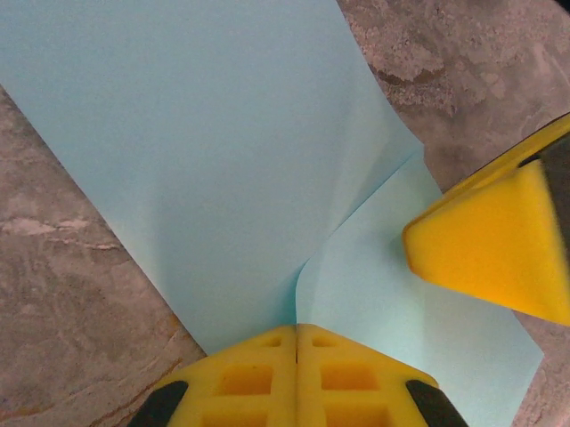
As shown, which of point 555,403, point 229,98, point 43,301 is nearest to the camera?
point 43,301

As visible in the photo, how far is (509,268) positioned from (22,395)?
10.5cm

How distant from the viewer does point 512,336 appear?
138mm

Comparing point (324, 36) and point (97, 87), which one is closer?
point (97, 87)

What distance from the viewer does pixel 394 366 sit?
6.8 centimetres

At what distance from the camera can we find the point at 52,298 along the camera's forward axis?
0.073 m

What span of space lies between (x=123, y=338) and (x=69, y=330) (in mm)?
11

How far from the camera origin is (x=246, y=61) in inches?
3.98

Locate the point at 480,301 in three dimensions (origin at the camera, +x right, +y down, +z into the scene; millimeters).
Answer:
(73, 33, 132)

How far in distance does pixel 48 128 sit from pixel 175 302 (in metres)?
0.049

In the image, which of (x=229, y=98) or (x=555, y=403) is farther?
(x=555, y=403)

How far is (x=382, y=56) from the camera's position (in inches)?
4.97

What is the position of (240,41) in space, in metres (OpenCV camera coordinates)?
(-0.014, -0.050, 0.101)

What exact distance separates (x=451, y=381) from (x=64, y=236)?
0.416 feet

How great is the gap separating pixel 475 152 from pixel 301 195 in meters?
0.085

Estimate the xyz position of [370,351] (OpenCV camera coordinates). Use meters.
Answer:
(0.017, 0.029, 0.074)

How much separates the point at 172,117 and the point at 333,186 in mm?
51

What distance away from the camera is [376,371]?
0.067 metres

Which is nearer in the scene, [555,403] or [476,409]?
[476,409]

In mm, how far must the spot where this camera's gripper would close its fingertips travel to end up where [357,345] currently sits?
22

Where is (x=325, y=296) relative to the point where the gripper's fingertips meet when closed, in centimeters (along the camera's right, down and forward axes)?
(0.9, -1.1, 1.0)

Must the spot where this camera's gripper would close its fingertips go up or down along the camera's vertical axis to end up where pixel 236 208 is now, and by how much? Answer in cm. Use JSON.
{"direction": "up", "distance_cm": 3.6}

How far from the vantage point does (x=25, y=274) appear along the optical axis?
72mm

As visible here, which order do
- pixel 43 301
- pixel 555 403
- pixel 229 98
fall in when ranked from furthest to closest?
pixel 555 403 > pixel 229 98 > pixel 43 301

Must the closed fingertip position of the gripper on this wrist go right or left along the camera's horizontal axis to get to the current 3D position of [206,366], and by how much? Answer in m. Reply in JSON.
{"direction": "left", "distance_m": 0.018}

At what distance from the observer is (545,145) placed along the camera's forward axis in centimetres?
8.0

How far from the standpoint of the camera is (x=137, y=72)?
8.7cm
